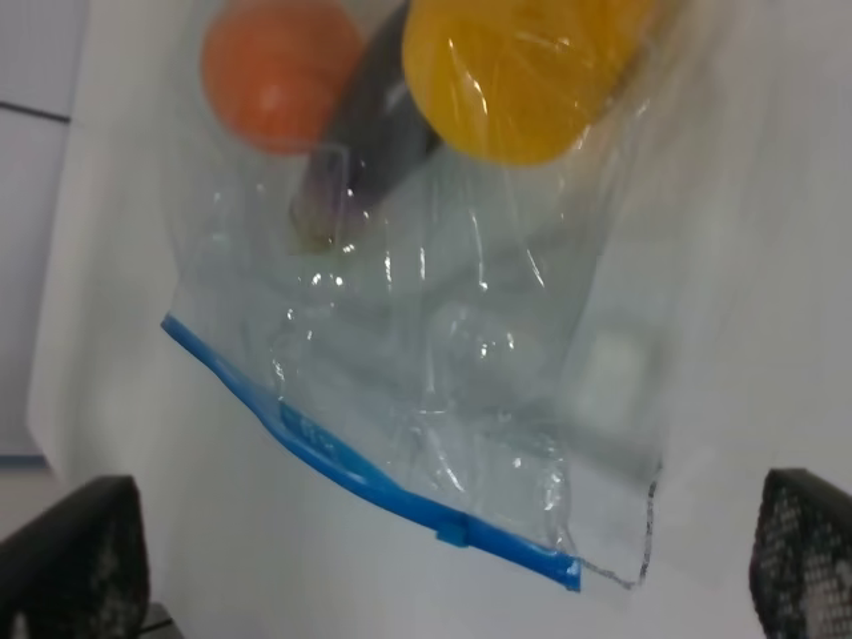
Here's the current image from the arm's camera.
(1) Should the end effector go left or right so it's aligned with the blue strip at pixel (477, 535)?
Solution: right
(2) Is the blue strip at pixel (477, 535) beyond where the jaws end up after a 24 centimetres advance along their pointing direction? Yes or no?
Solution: No
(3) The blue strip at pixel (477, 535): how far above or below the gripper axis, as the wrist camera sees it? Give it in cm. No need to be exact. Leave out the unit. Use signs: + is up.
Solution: -9
